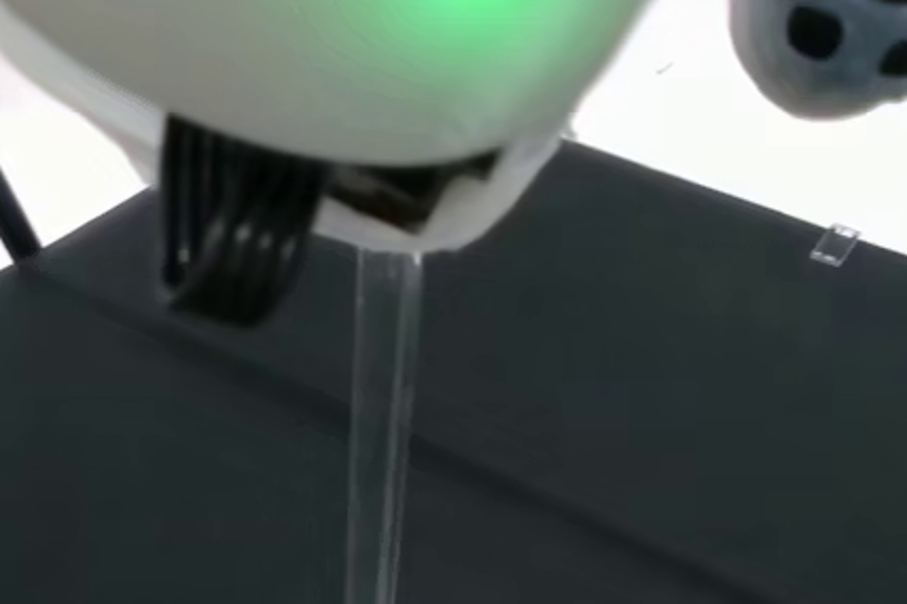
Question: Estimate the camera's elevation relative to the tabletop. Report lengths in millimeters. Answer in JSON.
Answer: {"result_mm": 384}

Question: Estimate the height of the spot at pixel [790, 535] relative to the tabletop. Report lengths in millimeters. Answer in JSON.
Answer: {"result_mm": 0}

